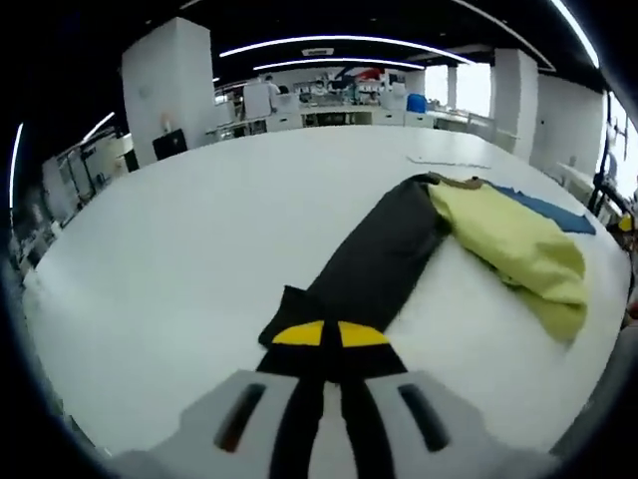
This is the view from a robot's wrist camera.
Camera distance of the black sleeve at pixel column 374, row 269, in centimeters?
18.8 centimeters
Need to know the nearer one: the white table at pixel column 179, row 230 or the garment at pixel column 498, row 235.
the garment
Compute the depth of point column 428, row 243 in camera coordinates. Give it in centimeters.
21.3 centimeters
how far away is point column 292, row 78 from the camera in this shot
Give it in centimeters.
480.0 centimeters
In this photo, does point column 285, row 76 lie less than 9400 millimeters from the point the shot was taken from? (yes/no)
yes
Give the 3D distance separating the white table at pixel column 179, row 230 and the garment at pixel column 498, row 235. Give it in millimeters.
448 millimeters
